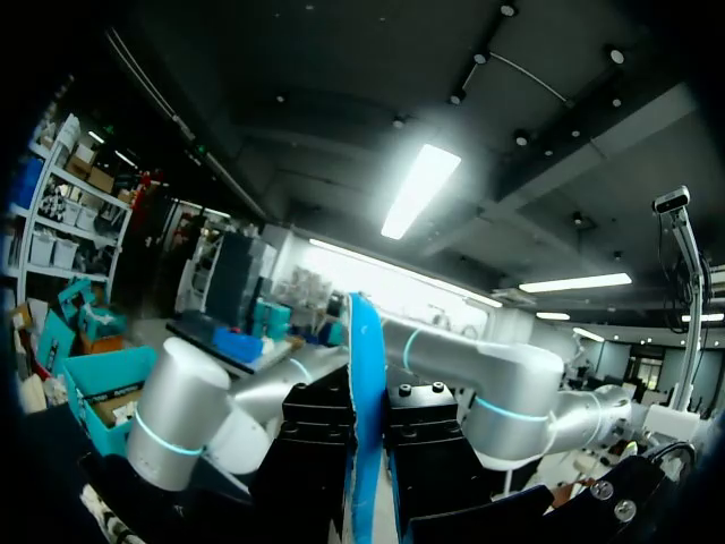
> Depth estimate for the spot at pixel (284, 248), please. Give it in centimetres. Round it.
roughly 489 centimetres
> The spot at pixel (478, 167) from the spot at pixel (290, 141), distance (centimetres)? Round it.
roughly 245 centimetres
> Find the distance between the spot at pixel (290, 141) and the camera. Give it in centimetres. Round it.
roughly 279 centimetres
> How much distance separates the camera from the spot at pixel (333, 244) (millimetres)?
roughly 4873 millimetres
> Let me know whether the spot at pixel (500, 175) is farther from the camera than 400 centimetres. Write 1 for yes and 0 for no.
0
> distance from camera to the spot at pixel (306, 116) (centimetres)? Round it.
roughly 230 centimetres
